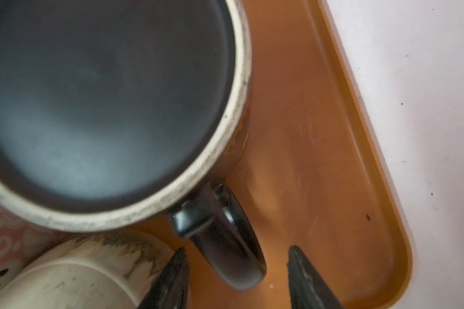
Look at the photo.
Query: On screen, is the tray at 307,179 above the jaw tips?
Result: Yes.
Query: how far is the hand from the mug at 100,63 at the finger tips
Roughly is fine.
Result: About 9 cm from the mug at 100,63.
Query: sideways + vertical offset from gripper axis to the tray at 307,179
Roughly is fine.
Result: Go 6 cm right and 2 cm down.
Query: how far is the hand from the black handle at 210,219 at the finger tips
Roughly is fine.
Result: About 3 cm from the black handle at 210,219.
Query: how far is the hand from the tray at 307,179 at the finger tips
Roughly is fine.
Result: About 10 cm from the tray at 307,179.
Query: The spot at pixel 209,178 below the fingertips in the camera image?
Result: No.
